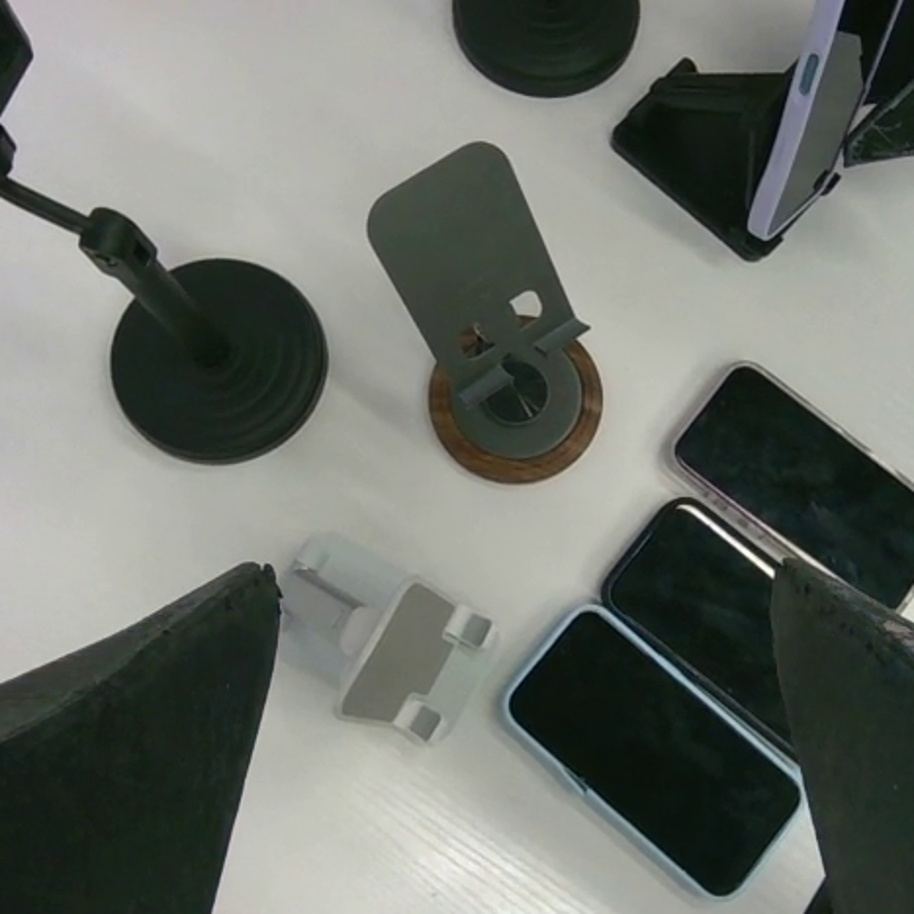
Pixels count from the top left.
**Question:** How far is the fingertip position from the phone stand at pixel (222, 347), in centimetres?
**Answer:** 33.3

